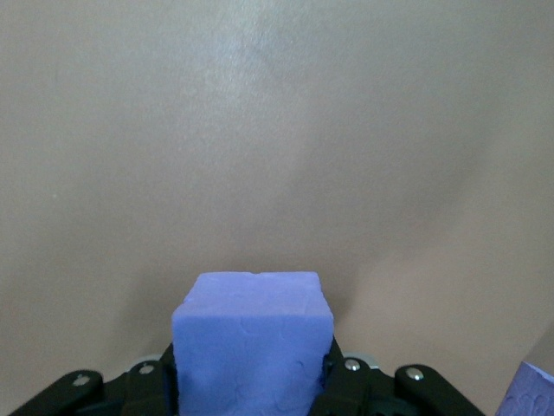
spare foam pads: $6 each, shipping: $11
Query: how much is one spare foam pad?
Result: One spare foam pad is $6.
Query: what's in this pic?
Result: A plain greyish-beige surface with a blue-purple block-like piece and black parts with screws at the bottom edge, plus a similar blue-purple piece in the bottom right corner.
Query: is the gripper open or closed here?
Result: It looks open, since the two visible tips are apart, though not all of the gripper is in view.
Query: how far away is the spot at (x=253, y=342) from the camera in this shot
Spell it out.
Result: One hundred twenty millimetres.
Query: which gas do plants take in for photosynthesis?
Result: Plants take in carbon dioxide.
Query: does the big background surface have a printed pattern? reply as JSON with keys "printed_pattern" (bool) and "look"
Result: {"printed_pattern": false, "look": "plain with a soft sheen"}
